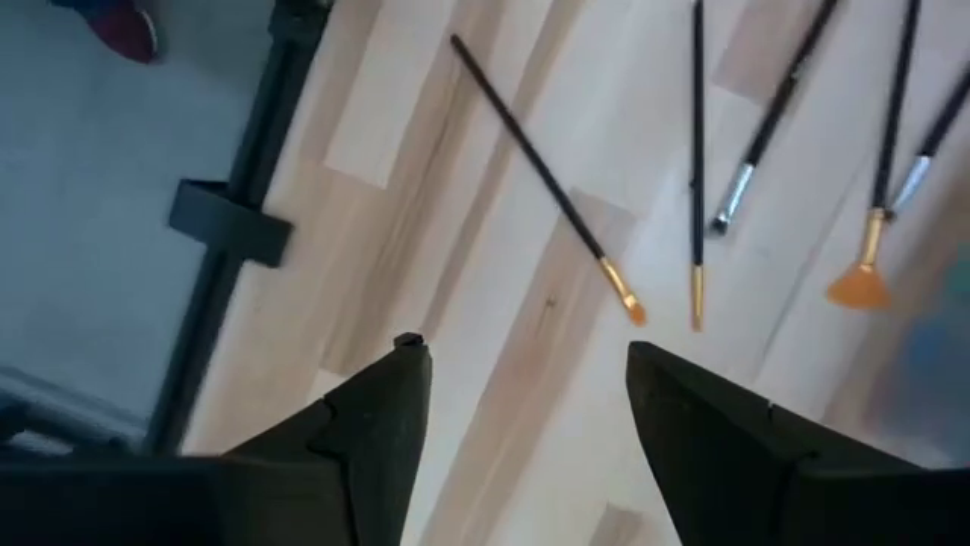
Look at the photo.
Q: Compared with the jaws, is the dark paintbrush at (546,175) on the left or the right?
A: right
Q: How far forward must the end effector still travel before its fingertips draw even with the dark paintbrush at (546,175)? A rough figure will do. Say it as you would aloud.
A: fifteen centimetres
